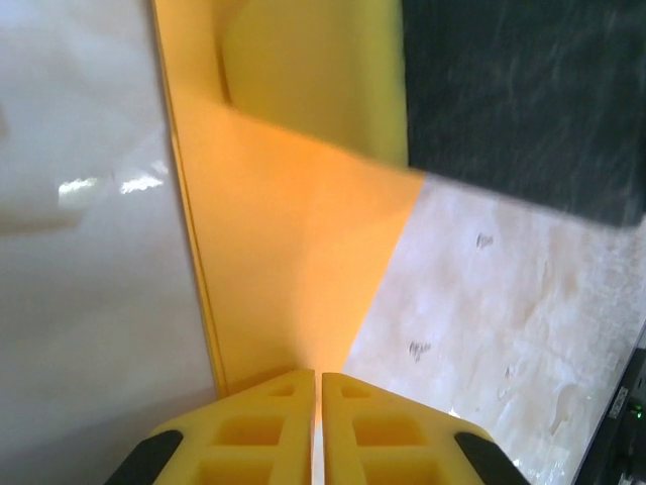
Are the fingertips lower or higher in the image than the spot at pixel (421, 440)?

Higher.

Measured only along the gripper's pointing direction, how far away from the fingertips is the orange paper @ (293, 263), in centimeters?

1.1 centimeters.

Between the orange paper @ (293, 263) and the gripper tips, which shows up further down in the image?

The gripper tips.

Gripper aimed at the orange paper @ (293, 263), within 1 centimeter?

No

